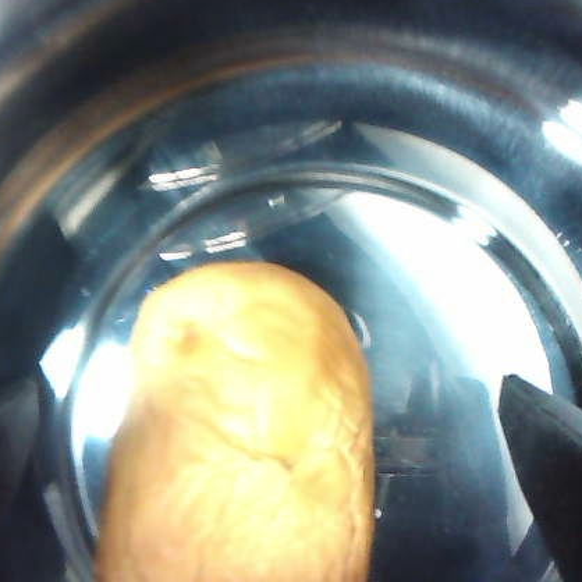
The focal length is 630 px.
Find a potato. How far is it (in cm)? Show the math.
Location: (242, 481)
Edges: (126, 421), (371, 421)
Span in pixels = 371 - 126 = 245 px
Actual span: about 4.4 cm
Distance from the camera = focal length * actual span / span in pixels = 630 * 4.4 / 245 = 11.3 cm
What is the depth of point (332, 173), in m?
0.166
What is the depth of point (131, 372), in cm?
11.8
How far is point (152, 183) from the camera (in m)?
0.156
